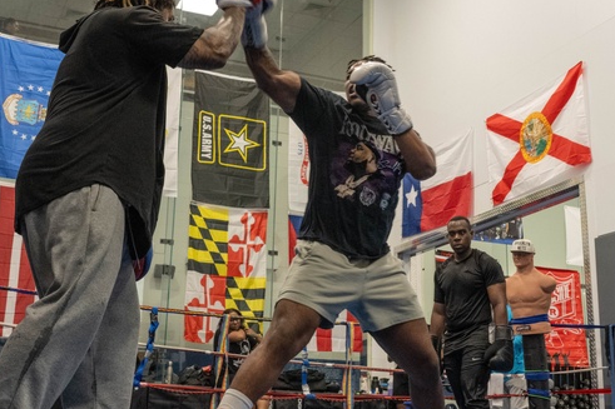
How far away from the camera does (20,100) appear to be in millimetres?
7457

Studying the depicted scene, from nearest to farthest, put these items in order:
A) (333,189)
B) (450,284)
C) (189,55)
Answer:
(189,55) < (333,189) < (450,284)

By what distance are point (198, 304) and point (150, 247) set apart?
536 cm

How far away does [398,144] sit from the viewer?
106 inches

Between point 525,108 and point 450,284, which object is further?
point 525,108

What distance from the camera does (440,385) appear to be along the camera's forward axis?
2688 millimetres

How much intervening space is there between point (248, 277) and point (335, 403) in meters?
1.72

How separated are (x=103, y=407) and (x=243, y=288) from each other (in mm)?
5551

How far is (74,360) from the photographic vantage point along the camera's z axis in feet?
6.35

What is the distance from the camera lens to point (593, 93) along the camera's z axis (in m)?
5.97

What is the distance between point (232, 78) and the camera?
8.30m

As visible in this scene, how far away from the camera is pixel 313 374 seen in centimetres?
678

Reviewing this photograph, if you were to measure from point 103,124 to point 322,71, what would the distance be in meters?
7.09

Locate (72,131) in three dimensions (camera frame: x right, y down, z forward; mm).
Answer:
(-552, -172, 2079)

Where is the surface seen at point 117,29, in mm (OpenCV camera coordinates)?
(-468, -432, 2159)

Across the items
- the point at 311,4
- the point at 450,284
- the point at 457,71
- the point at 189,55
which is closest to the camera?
the point at 189,55

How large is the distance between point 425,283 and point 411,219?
0.59 m

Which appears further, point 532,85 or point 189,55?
point 532,85

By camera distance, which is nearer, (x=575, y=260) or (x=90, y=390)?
(x=90, y=390)

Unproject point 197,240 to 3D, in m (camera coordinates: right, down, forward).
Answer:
(-0.95, 0.31, 7.67)

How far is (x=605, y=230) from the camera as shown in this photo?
5.75 m

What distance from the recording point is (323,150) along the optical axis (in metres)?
2.67

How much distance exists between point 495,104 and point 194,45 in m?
5.36
